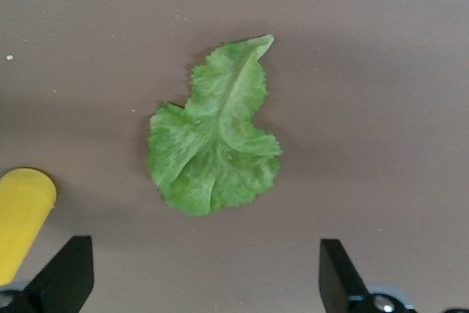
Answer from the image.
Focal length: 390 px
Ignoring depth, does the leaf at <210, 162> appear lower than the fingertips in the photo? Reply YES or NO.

NO

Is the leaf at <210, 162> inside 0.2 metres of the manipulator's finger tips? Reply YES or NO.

YES

